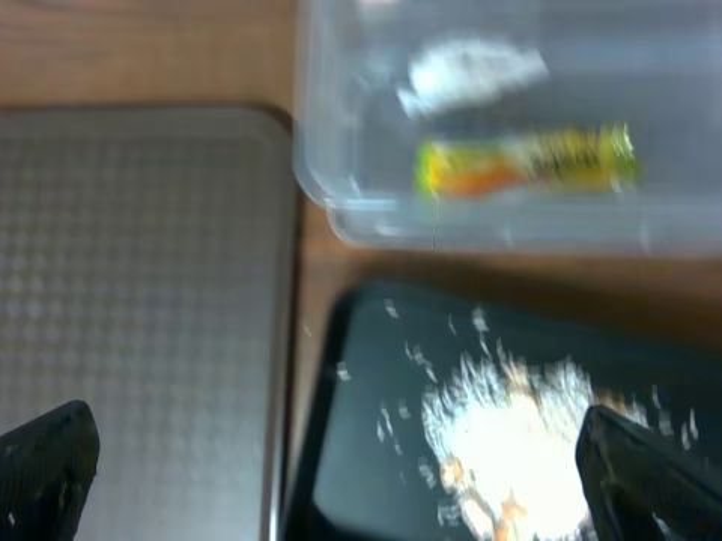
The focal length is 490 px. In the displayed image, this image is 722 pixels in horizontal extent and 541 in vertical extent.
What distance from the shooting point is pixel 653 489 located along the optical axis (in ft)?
0.237

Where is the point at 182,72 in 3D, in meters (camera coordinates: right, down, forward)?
(-0.138, -0.153, 0.368)

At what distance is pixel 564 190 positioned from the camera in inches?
12.36

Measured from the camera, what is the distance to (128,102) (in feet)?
1.211

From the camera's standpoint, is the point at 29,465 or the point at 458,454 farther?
the point at 458,454

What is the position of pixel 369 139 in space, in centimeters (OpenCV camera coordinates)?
(0.5, -9.2, 34.1)

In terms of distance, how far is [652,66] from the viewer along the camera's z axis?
13.14 inches

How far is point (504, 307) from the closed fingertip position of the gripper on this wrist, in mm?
230

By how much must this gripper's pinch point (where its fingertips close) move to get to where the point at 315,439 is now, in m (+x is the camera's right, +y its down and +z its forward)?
(-0.024, 0.077, 0.225)

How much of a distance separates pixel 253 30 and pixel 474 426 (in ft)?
1.070

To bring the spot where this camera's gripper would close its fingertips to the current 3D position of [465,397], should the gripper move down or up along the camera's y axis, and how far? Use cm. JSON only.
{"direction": "down", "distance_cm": 4.8}

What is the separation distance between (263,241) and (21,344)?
203 mm

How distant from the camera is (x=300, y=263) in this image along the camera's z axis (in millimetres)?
343

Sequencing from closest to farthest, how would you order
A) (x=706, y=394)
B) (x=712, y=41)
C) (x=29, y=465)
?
(x=29, y=465) → (x=706, y=394) → (x=712, y=41)

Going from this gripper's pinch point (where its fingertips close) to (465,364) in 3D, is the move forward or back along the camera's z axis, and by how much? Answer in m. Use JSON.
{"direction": "forward", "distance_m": 0.229}

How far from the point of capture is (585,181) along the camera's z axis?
312 mm

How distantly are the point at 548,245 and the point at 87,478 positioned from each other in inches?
11.77

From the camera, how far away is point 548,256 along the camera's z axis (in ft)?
1.075

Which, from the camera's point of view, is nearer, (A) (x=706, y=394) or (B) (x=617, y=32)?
(A) (x=706, y=394)

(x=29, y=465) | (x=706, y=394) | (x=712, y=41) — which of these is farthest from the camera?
(x=712, y=41)

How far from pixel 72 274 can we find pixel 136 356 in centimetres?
8.2

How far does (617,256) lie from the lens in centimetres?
32.4

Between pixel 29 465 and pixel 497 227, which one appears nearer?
pixel 29 465

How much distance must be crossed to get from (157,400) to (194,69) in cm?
25.0

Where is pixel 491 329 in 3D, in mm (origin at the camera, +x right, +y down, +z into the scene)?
(84, 39, 325)

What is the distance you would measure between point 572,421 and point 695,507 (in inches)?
10.64

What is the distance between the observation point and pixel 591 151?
30.8 cm
